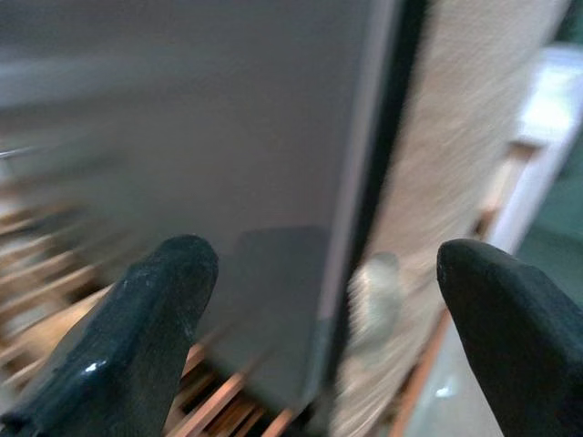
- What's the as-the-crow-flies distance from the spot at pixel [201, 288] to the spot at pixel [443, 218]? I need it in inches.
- Approximately 5.3 inches.
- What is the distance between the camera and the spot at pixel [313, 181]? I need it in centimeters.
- It's 18.6 centimeters away.
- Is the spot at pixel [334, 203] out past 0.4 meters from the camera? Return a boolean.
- false
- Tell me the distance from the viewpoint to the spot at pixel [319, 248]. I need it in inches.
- The depth is 7.9 inches.
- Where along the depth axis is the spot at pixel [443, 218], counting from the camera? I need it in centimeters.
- Around 18.4 centimeters.
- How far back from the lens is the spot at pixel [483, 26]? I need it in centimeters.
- Estimated at 13.7 centimeters.
